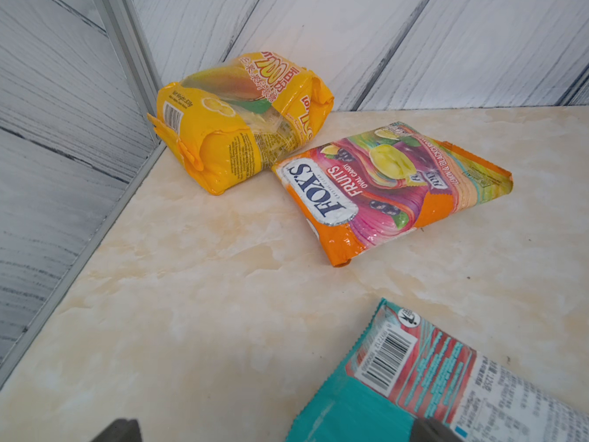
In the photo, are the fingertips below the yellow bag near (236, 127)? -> yes
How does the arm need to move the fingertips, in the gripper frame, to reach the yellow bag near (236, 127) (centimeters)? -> left: 2.6 centimetres; up: 6.8 centimetres; forward: 22.4 centimetres
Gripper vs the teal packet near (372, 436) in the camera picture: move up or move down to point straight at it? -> down
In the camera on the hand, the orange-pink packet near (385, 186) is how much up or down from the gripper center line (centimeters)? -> up: 3.1 centimetres
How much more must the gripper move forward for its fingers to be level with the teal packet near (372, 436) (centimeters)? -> 2.6 centimetres
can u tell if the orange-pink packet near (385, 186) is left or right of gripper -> right
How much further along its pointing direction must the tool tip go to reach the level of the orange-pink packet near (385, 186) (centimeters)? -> 17.1 centimetres
